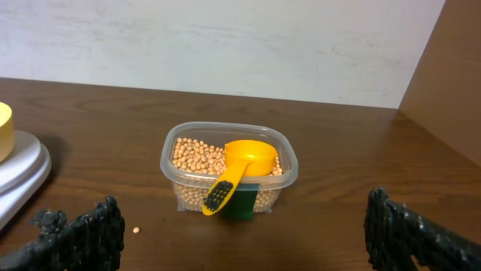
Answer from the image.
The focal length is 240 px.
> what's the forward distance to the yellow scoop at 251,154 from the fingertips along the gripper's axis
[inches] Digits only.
7.8
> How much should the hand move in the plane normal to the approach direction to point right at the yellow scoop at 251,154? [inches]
0.6 to the right / 3.1 down
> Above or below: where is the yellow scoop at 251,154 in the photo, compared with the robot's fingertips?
above
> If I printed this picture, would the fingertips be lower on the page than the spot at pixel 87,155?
yes
